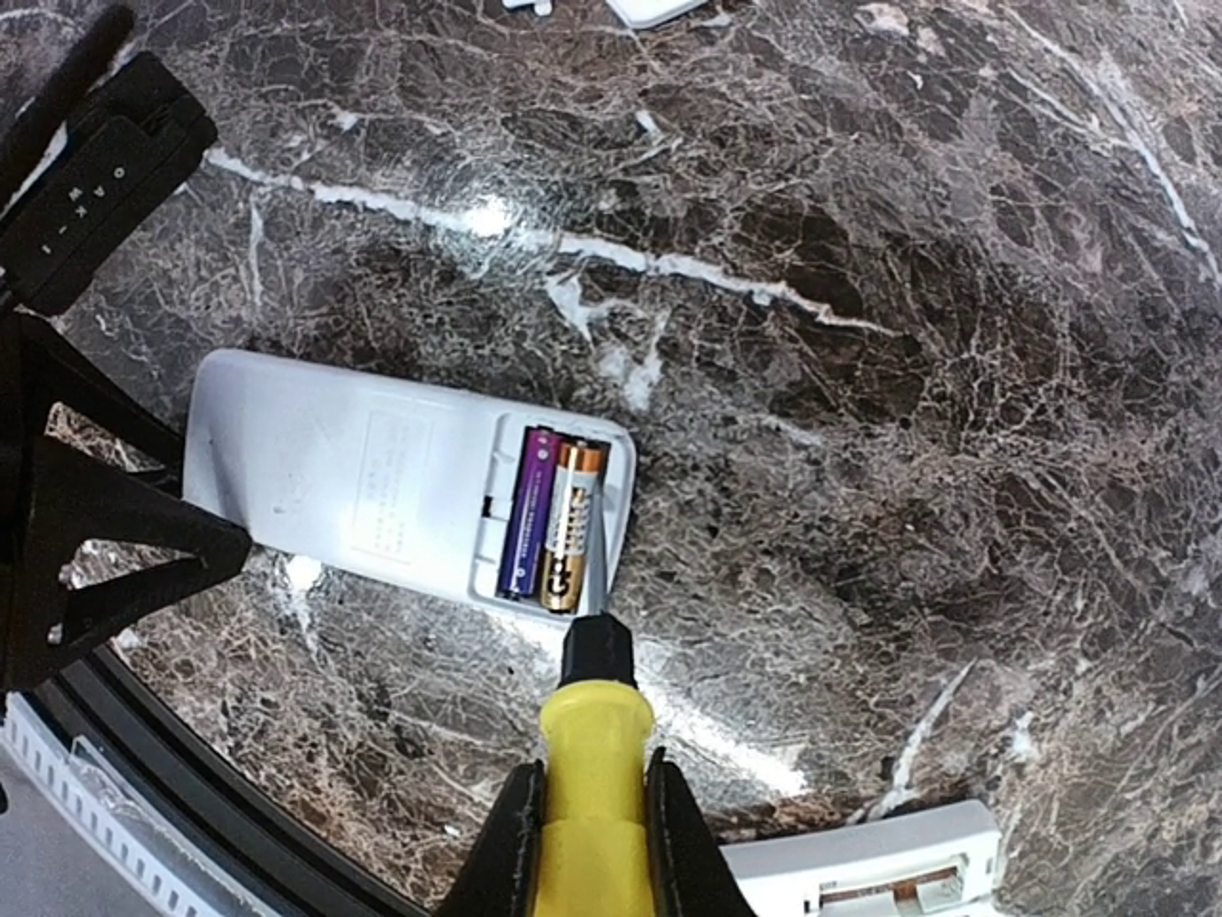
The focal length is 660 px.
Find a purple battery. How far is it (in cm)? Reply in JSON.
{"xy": [537, 472], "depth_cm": 15.9}
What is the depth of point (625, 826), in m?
0.072
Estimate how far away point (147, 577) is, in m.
0.149
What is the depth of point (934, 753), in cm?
16.4
